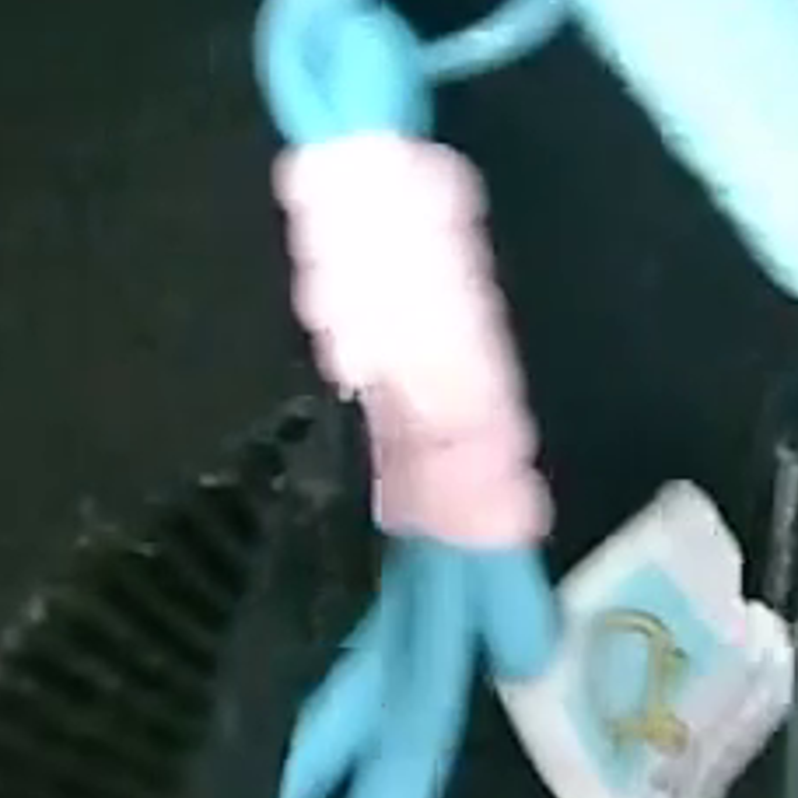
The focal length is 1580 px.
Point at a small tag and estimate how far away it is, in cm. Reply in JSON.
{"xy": [670, 684], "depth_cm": 15.6}
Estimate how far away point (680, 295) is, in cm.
14.6
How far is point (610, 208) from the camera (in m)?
0.143
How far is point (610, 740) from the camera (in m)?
0.157
